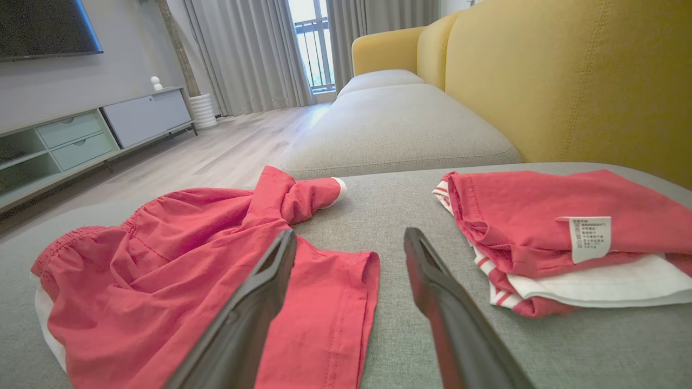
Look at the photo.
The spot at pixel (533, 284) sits 16.7 cm from the camera.
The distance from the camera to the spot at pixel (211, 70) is 346.7 cm.
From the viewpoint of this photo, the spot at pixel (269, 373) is 15.9 cm away.
